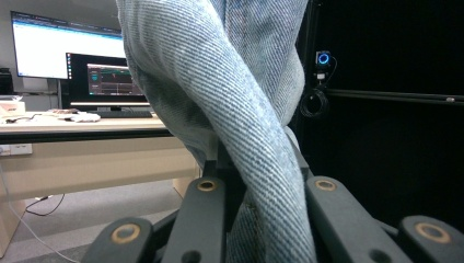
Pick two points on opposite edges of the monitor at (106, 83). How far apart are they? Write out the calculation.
True span: about 35.1 cm
Edge pixels: (106, 106), (107, 57)
Span in pixels = sqrt((107 - 106)^2 + (106 - 57)^2) = 49 px
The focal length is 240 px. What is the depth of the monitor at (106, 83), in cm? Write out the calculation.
Distance from the camera = focal length * true span / span in pixels = 240 * 35.1 / 49 = 171.9 cm
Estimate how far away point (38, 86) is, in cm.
394.6
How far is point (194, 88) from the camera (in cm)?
7.2
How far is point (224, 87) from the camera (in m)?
0.069
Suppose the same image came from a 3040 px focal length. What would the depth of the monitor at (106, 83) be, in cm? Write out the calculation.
Distance from the camera = focal length * true span / span in pixels = 3040 * 35.1 / 49 = 2177.6 cm
